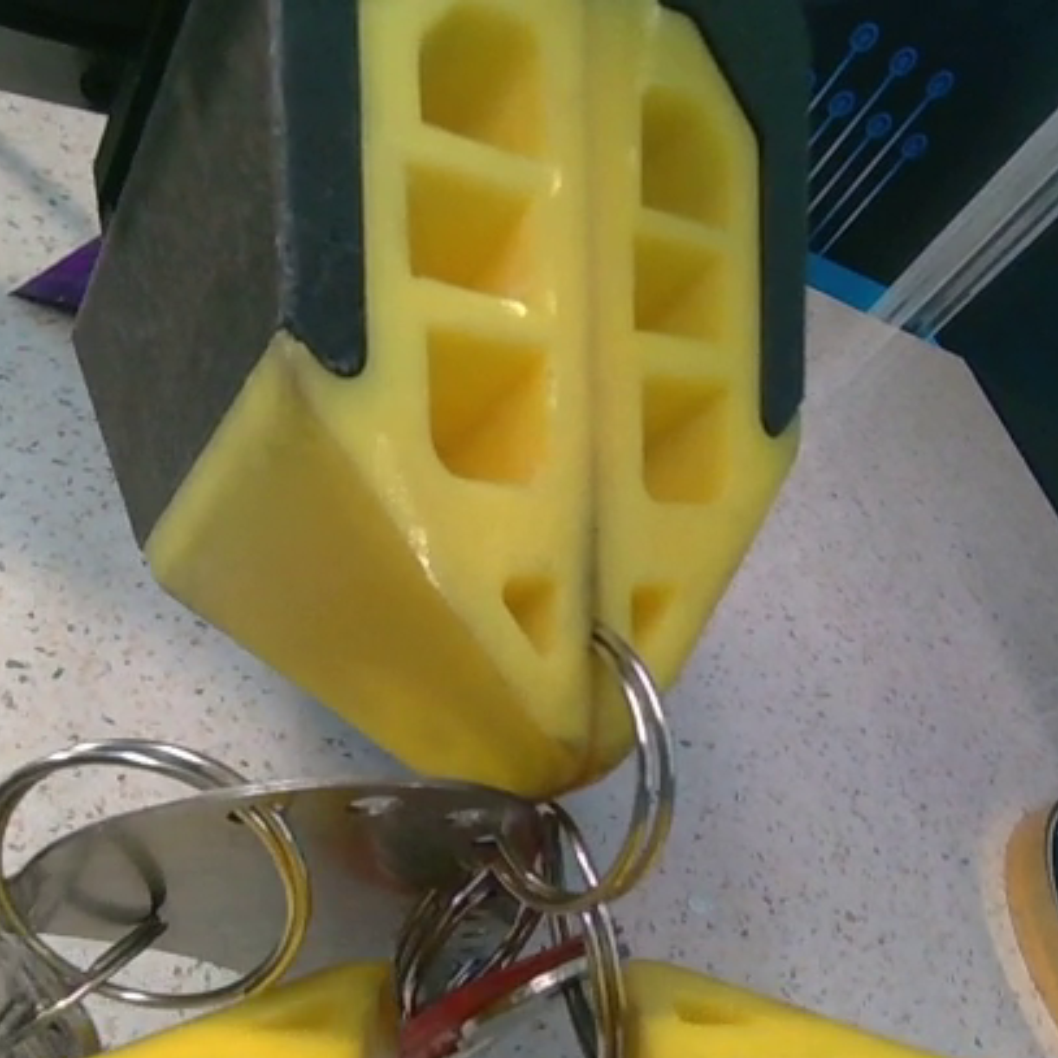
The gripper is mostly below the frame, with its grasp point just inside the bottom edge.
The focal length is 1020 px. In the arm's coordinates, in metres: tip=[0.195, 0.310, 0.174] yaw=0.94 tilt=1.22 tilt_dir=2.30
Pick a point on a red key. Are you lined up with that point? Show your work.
Red key: pixel (484, 1002)
Spot straight below the gripper: (475, 1029)
Offset right in the image: about 0.001 m
Offset up in the image: about 0.003 m
Image right, in the arm's axes = (cos(yaw), sin(yaw)) = (cos(0.94), sin(0.94)) = (0.590, 0.808)
Image up, in the arm's axes = (-sin(yaw), cos(yaw)) = (-0.808, 0.590)
Move = offset right * image right + offset up * image up = 0.001 * (0.590, 0.808) + 0.003 * (-0.808, 0.590) = (-0.002, 0.003) m
New position = tip + move = (0.195, 0.310) + (-0.002, 0.003) = (0.193, 0.313) m
Distance to move = sqrt((-0.002)^2 + 0.003^2) = 0.004 m
Lined up (within 0.02 m)? 0.004 < 0.02, so yes
